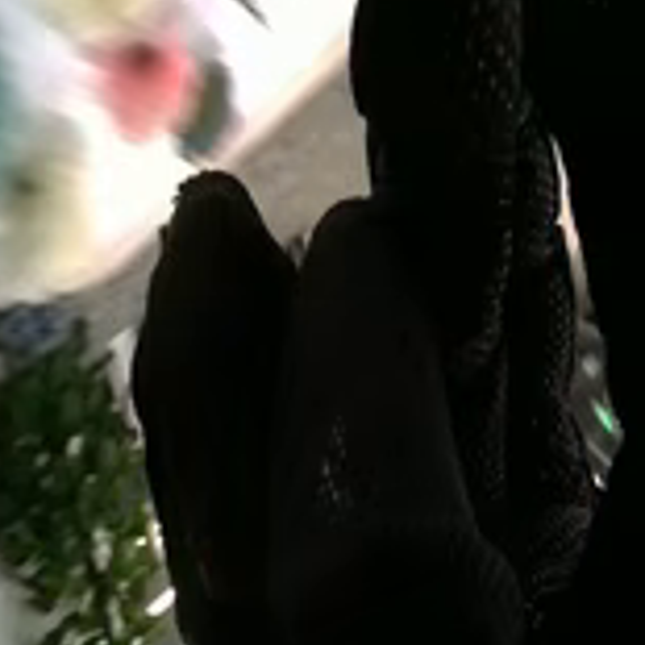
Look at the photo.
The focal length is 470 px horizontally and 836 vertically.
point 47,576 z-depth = 2.40m
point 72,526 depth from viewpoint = 2.41m
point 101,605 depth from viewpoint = 2.48m
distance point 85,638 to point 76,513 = 0.39m
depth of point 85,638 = 2.50m
